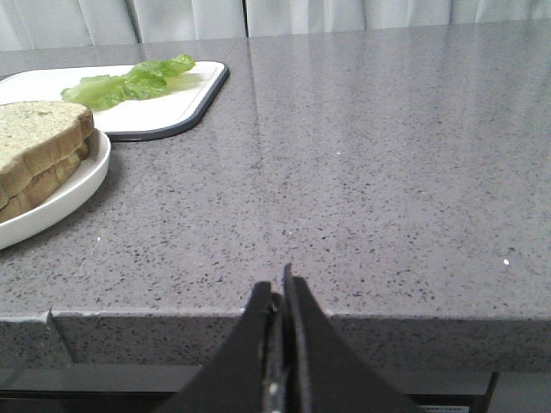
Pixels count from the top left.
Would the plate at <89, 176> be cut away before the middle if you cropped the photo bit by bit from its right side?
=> no
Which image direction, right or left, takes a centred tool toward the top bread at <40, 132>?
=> left
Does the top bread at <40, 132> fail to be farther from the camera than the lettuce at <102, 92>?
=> yes
